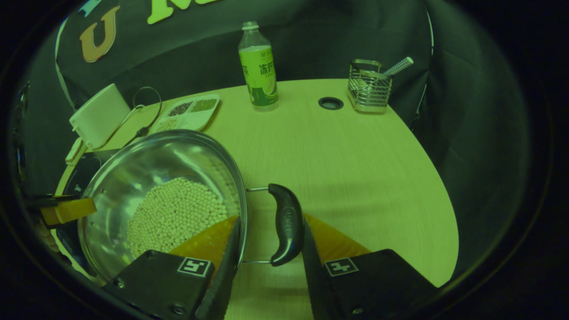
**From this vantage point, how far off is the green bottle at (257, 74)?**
282mm

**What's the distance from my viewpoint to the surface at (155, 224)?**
178mm

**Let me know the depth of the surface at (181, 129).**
220mm

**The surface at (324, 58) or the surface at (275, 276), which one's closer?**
the surface at (275, 276)

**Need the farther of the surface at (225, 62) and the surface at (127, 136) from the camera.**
the surface at (225, 62)

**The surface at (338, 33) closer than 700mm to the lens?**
yes

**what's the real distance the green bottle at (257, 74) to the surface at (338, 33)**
408mm

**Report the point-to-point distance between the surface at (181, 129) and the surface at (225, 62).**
434mm

